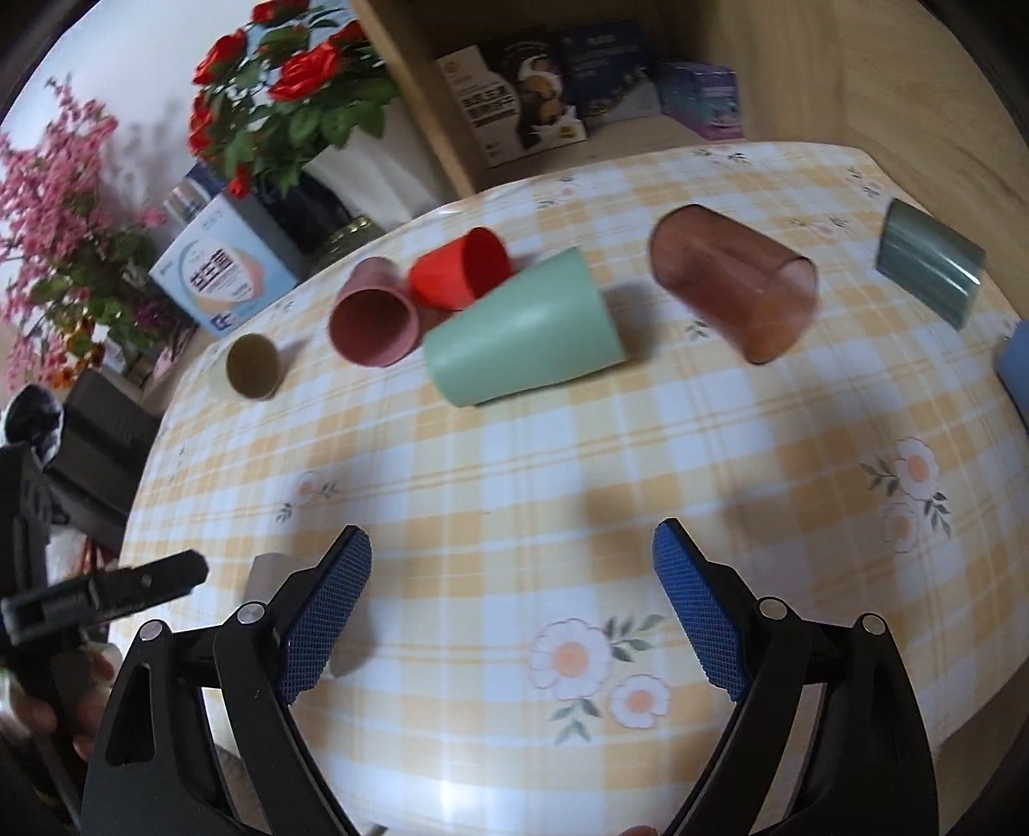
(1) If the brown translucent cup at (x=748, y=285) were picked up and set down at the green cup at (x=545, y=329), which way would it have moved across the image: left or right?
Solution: left
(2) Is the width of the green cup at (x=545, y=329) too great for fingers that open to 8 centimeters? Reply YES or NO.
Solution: NO
